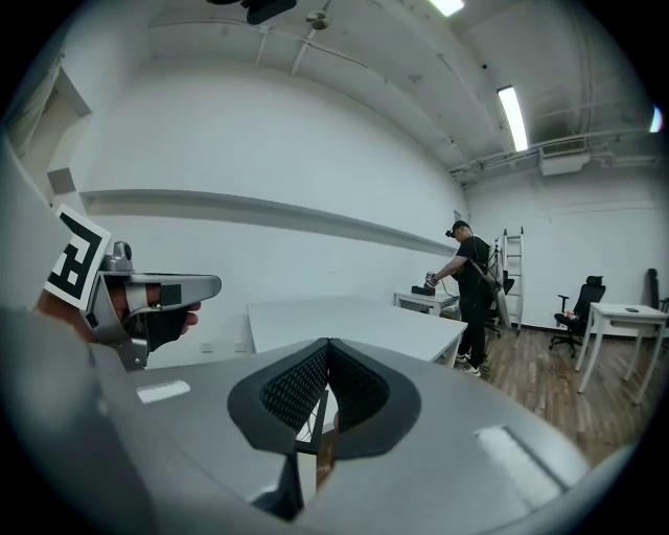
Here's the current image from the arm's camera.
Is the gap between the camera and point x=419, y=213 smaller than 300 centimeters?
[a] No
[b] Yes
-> [b]
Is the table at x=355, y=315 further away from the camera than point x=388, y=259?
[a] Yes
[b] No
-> [b]
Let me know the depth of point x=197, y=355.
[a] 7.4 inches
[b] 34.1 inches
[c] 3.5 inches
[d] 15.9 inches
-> [b]
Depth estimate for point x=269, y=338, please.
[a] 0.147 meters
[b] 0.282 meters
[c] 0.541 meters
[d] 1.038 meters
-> [c]
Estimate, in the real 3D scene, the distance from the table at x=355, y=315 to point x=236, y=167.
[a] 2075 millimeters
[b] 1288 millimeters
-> [b]
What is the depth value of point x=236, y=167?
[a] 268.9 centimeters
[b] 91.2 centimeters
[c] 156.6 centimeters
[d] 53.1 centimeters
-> [b]
